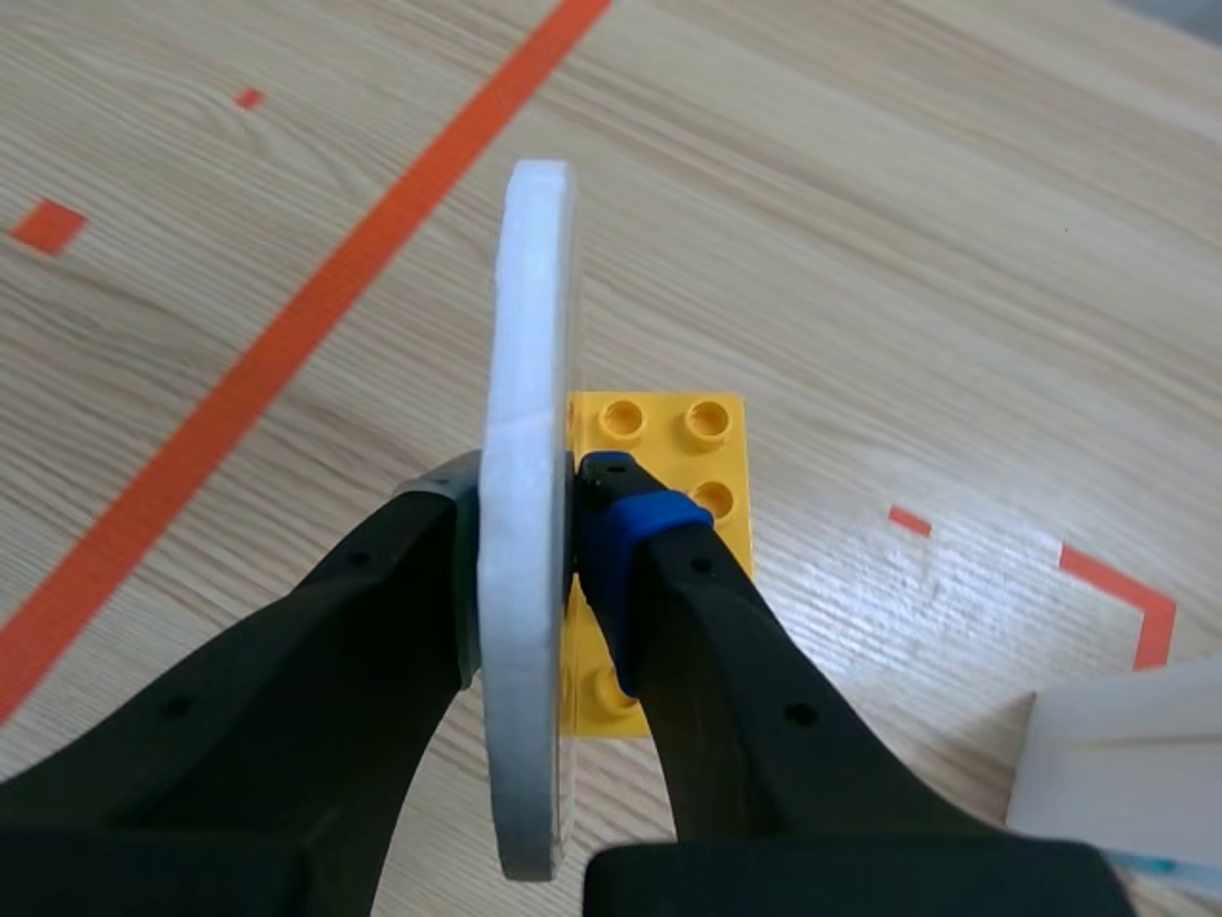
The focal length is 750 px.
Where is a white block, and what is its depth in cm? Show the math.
Location: (1127, 767)
Opposite edges: (1114, 677), (1114, 854)
Size in the image = 854 - 677 = 177 px
Actual size ≈ 4.6 cm
Distance = focal length · actual size / size in the image = 750 · 4.6 / 177 = 19.5 cm
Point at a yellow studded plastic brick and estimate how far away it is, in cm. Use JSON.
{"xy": [669, 430], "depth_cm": 16.9}
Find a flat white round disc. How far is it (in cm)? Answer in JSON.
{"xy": [526, 287], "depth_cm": 8.6}
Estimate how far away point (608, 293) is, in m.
0.284
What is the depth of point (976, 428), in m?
0.278
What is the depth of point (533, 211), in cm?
8.8
